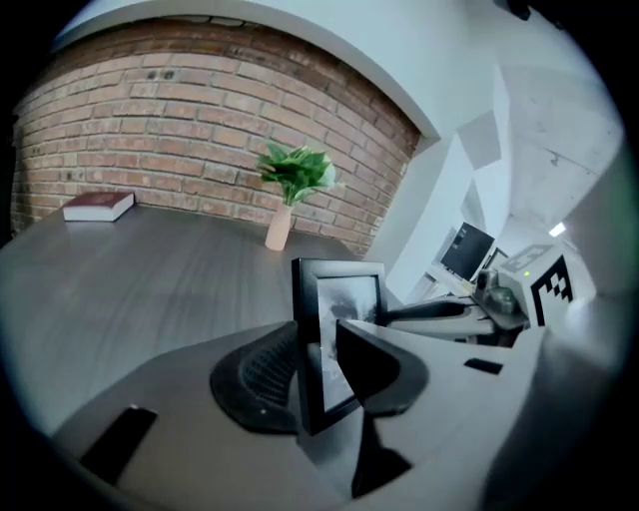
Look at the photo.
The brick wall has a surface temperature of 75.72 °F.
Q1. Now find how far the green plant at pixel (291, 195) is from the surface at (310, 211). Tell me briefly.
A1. Around 25 centimetres.

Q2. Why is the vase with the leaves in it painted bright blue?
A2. The vase isn't blue; it's a pale pinkish colour.

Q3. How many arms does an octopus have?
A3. Eight arms

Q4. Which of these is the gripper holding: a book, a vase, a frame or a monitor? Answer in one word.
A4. Frame

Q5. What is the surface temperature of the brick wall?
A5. The brick wall's surface temperature is 75.72 °F.

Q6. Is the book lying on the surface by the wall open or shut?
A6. It's shut.

